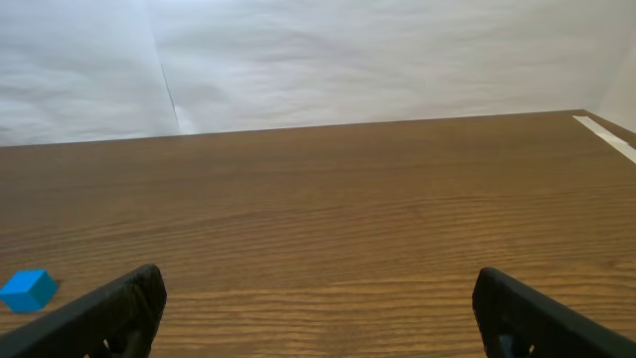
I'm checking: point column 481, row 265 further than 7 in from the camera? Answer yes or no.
yes
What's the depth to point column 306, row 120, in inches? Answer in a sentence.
The range from the camera to point column 306, row 120 is 25 in.
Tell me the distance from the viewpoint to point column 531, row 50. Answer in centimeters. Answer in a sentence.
From the viewpoint of this photo, point column 531, row 50 is 57 cm away.
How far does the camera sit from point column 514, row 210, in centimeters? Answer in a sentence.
Point column 514, row 210 lies at roughly 39 cm from the camera.
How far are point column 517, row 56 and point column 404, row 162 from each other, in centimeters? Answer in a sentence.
The distance separating point column 517, row 56 and point column 404, row 162 is roughly 31 cm.
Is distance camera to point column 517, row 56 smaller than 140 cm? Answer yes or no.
yes
